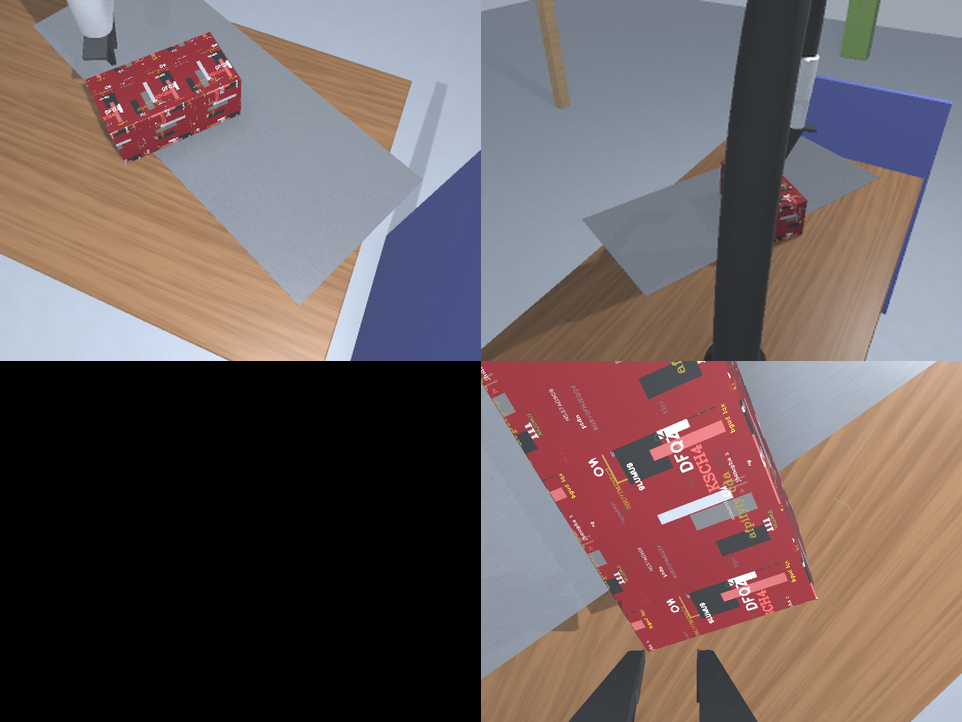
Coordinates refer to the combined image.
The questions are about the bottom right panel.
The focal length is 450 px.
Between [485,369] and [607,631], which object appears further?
[607,631]

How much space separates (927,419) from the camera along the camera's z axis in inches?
10.79

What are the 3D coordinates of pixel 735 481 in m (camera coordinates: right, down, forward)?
(0.006, -0.028, 0.205)

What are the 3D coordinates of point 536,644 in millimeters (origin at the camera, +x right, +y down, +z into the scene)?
(-151, 84, 367)

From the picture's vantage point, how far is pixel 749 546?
220 millimetres

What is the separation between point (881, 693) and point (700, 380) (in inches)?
11.93

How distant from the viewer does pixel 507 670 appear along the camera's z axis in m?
0.381

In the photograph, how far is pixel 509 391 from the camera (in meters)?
0.192

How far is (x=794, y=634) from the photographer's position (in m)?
0.351

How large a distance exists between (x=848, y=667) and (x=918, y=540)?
0.120 metres

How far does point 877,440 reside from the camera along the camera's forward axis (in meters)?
0.281

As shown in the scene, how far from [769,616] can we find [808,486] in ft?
0.351

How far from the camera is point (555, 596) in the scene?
0.343 metres

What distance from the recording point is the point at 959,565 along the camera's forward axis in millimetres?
318

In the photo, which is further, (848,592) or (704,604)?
(848,592)

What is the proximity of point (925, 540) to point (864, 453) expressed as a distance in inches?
3.06

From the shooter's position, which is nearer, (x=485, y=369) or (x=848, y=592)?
(x=485, y=369)
